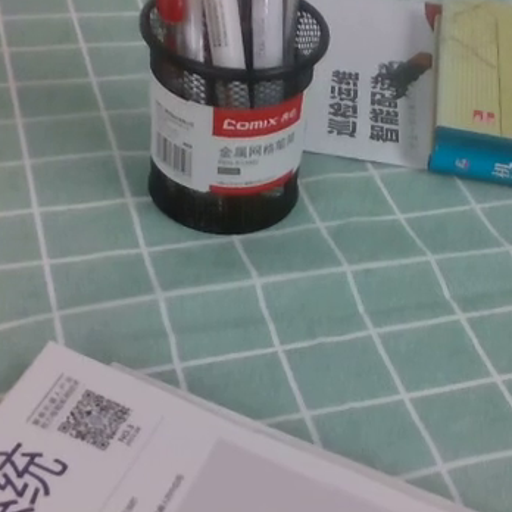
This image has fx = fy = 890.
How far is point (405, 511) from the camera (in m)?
0.347
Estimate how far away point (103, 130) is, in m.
0.528
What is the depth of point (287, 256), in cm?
46.4
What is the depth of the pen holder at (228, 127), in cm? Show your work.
Physical span ≈ 7.6 cm
Edge pixels: (151, 114), (303, 117)
Span in pixels = sqrt((303 - 151)^2 + (117 - 114)^2) = 152 px
Distance = focal length * physical span / span in pixels = 890 * 7.6 / 152 = 44.5 cm
